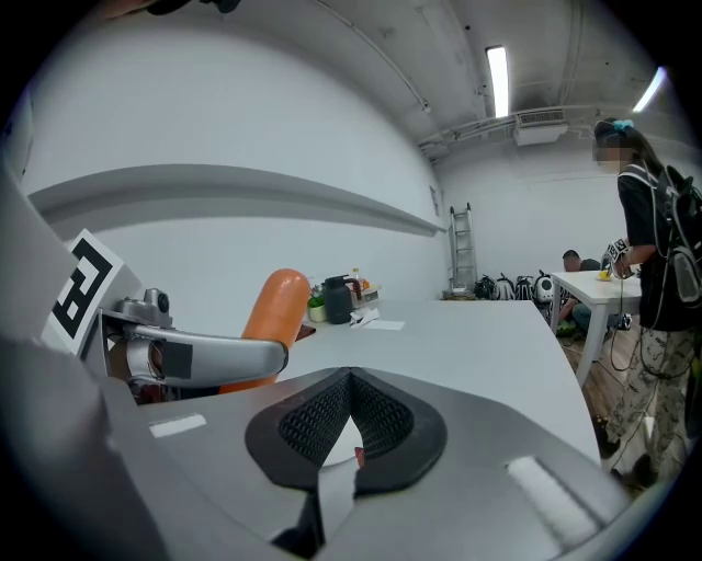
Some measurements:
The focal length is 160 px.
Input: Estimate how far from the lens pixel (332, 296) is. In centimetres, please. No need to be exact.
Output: about 75cm
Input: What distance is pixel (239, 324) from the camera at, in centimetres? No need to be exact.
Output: about 63cm
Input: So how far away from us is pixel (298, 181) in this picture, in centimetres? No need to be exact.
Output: about 73cm
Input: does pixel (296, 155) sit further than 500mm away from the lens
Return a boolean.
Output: true
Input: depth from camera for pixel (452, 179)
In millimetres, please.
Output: about 2960mm
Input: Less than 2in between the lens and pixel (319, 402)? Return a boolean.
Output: false
